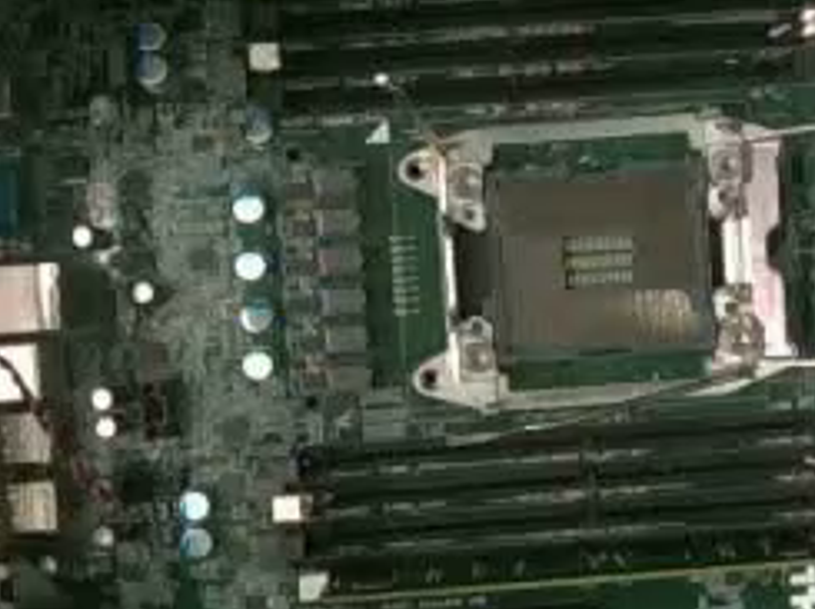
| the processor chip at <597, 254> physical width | 59 mm. |
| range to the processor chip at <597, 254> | 351 mm. |
